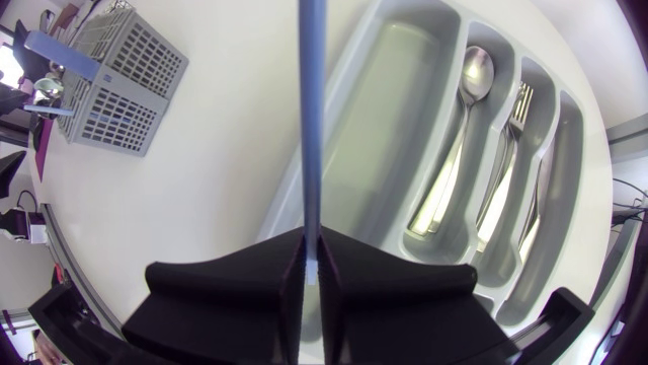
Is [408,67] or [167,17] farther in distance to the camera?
[167,17]

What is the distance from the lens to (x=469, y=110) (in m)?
0.19

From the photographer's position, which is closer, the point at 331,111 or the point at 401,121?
the point at 331,111

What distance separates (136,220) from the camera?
0.23 meters

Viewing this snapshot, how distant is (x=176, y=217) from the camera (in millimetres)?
224

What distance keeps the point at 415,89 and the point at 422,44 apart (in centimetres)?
6.1

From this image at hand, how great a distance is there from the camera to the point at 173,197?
8.92 inches

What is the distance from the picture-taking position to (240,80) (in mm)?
230

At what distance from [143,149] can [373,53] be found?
293mm

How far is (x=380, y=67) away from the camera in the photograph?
207 mm

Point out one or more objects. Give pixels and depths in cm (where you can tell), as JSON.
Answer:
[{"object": "fork", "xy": [518, 106]}, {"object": "spoon", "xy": [468, 74], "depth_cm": 17.5}]

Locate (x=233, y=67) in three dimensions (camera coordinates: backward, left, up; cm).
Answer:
(-23.3, 9.3, 11.8)

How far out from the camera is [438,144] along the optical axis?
145 mm

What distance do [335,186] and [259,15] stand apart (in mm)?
231

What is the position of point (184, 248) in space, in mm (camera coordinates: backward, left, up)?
(-219, 146, -87)

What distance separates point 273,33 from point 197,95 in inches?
4.51

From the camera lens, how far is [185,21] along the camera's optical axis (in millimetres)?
259
